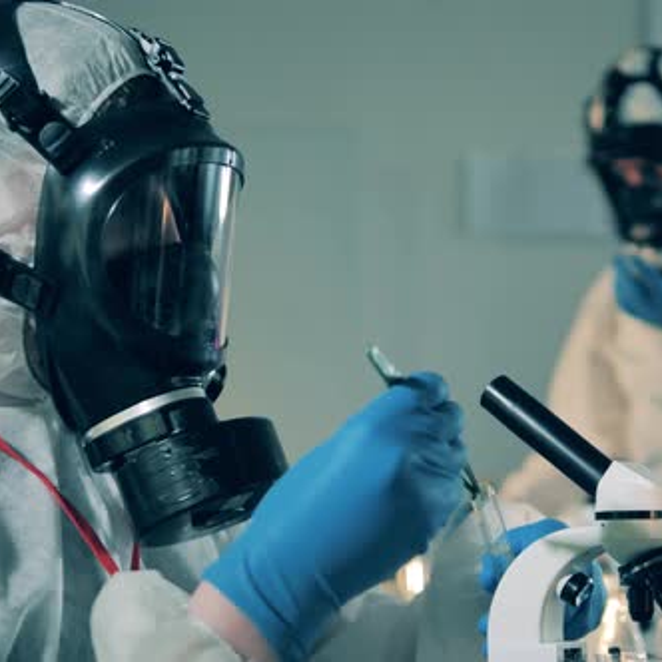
the blue latex glove at pixel column 571, row 615 depth from viewpoint	6 ft.
